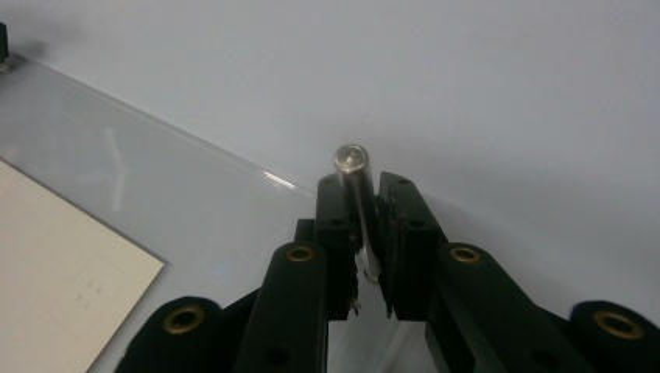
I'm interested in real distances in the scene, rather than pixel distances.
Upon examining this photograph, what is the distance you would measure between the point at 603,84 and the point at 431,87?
67 millimetres

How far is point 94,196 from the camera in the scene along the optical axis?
167mm

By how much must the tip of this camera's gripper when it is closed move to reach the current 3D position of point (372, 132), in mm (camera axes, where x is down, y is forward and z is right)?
(-30, 37, 10)

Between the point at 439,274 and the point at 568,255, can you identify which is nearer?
the point at 439,274

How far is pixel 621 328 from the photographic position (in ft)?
0.183

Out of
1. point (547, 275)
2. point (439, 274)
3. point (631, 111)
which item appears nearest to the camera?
point (439, 274)

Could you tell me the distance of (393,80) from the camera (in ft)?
0.535

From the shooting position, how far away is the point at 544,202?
0.118 m

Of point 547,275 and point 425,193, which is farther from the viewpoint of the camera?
point 425,193

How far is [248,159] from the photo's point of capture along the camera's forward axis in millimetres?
157

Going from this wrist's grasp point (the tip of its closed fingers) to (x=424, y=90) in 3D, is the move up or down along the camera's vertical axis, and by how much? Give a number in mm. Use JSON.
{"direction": "up", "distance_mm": 50}

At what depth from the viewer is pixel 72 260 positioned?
14.9cm

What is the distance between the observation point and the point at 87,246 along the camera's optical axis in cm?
15.1

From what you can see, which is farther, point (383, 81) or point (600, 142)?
point (383, 81)

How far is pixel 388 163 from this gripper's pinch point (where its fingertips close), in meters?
0.035

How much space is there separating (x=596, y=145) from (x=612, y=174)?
13mm

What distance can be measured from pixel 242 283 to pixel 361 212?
0.195ft

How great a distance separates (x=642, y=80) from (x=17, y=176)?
0.305 m

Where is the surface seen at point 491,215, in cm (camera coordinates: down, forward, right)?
(1.0, 12.0, 5.7)

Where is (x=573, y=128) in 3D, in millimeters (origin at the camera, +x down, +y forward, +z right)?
(-22, 130, 94)

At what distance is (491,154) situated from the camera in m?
0.132

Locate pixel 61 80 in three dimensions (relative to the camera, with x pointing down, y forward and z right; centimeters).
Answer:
(-7.3, 23.1, -18.4)

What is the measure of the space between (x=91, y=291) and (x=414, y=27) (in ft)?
0.648

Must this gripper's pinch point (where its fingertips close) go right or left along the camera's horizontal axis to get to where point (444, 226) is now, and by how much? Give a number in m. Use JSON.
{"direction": "right", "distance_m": 0.032}

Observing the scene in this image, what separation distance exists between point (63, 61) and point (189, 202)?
187mm

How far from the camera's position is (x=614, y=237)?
0.107 m

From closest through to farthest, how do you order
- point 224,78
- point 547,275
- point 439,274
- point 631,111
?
point 439,274 < point 547,275 < point 631,111 < point 224,78
